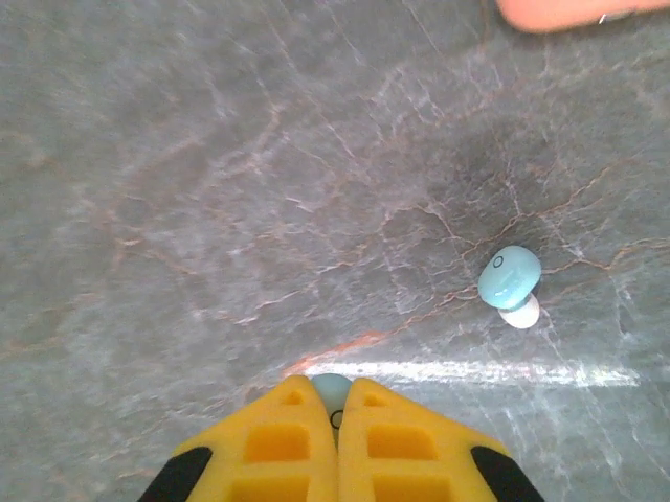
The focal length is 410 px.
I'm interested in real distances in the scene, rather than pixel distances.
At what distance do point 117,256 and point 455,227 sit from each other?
0.537ft

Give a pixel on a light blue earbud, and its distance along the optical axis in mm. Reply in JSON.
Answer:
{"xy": [332, 388], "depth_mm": 85}

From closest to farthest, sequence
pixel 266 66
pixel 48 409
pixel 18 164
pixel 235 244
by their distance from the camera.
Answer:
1. pixel 266 66
2. pixel 235 244
3. pixel 18 164
4. pixel 48 409

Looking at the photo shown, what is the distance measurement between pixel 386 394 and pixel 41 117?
0.729 ft

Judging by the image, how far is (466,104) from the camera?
13.4 cm

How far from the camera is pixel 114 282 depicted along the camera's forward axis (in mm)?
208

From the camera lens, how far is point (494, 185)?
0.446ft

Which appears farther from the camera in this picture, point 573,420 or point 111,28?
point 111,28

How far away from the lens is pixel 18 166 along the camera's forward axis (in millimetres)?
217

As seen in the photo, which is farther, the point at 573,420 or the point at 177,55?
the point at 177,55

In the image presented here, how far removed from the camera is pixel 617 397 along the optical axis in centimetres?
13.5

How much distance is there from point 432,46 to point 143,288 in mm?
168

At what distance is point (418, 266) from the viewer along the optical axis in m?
0.150

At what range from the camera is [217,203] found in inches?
6.93

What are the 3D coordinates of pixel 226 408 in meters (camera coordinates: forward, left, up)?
(0.197, 0.054, -0.078)

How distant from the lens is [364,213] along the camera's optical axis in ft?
0.505

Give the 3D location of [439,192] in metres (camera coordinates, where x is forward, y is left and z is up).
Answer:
(0.143, -0.035, 0.019)

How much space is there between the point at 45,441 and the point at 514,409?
0.919 ft
